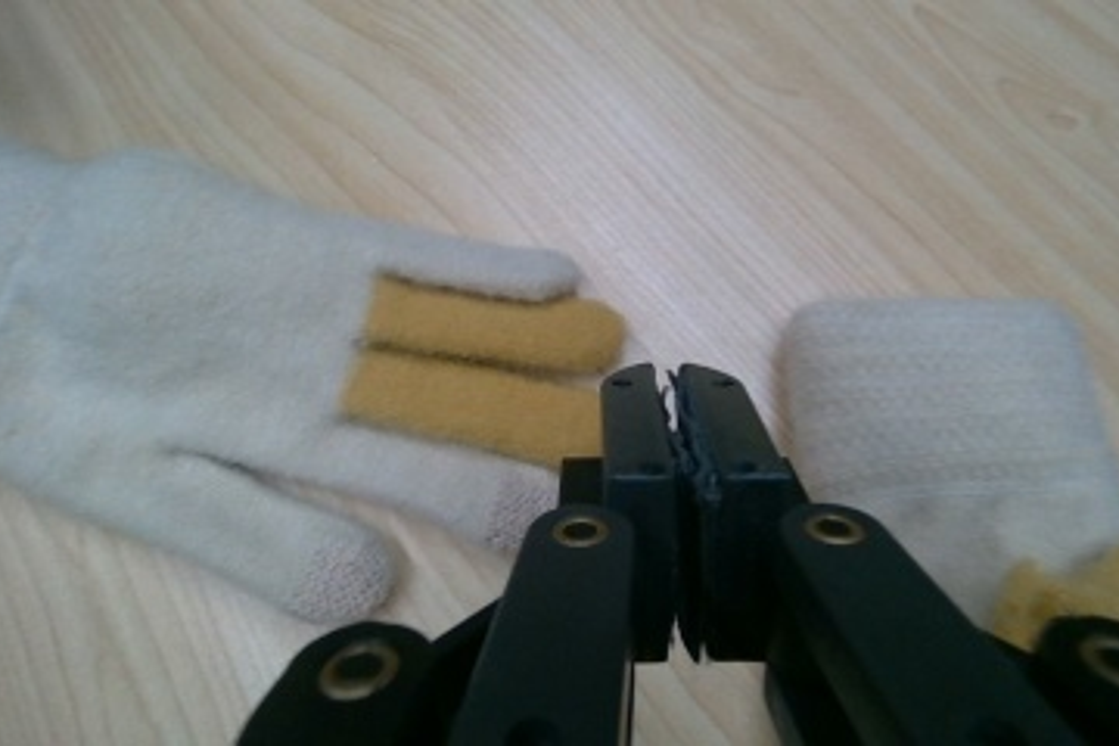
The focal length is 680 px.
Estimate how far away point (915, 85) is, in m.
0.218
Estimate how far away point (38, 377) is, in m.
0.161
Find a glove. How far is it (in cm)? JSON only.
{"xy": [194, 365], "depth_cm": 16.2}
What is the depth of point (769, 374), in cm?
17.9
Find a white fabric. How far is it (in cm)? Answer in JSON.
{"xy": [949, 439], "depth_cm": 15.3}
